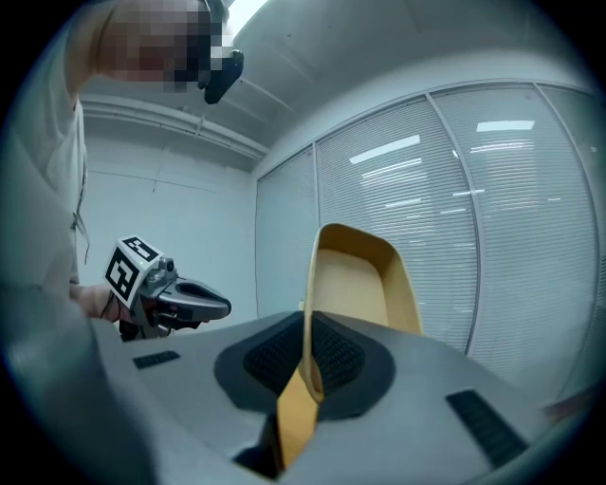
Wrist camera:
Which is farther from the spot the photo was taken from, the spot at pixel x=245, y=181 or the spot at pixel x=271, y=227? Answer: the spot at pixel x=245, y=181
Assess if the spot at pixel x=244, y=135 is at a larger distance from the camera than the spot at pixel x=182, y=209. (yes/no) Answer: yes
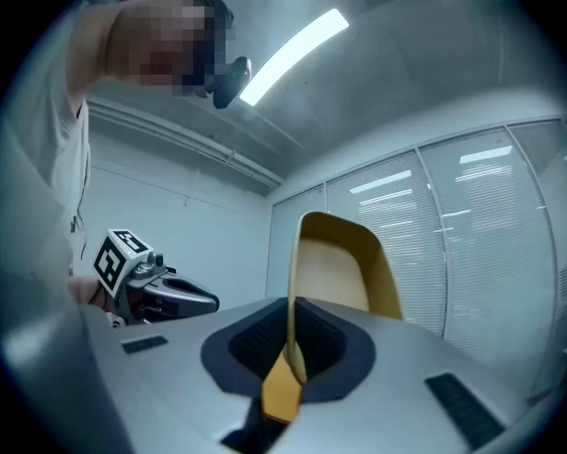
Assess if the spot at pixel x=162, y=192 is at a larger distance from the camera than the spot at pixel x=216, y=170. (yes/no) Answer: no
